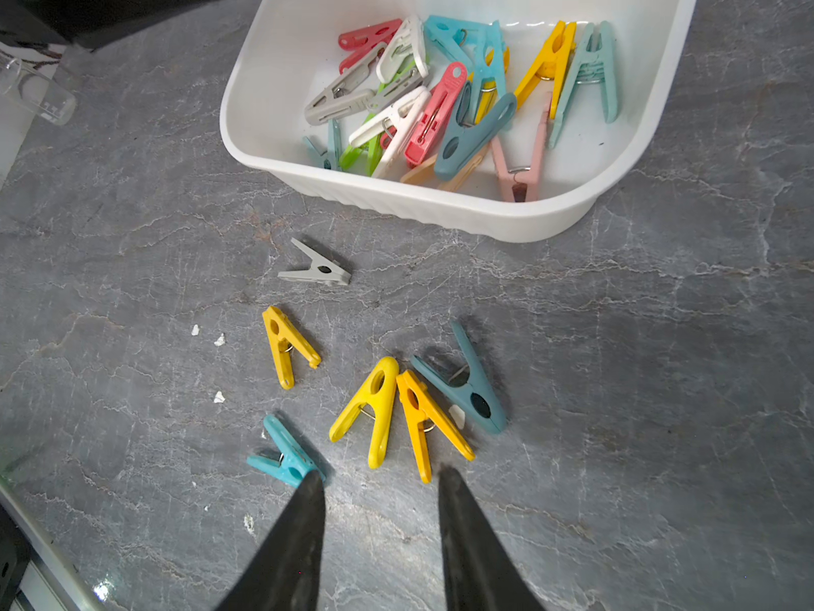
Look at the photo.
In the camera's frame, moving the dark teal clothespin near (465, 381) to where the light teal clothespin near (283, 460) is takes 4.3 inches to the left, 2.1 inches down and 0.9 inches forward.
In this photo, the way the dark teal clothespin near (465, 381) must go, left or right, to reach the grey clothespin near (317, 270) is left.
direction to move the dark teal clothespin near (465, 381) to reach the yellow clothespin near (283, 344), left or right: left
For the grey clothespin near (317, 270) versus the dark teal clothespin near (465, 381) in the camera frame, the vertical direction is up.
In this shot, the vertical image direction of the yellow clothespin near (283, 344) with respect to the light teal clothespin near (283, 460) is up.
